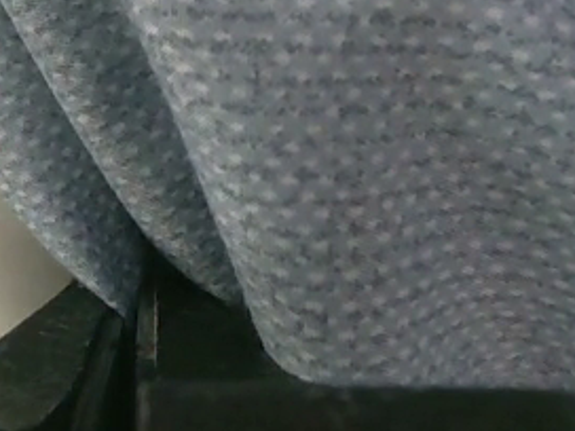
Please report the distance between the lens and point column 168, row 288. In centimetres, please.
10.6 centimetres

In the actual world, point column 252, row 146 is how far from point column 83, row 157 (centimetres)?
3.2 centimetres

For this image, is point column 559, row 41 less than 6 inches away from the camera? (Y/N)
Y

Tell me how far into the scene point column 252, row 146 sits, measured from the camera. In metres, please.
0.089 metres

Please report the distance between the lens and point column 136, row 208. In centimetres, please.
10.8 centimetres

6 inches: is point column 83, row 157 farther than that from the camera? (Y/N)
N

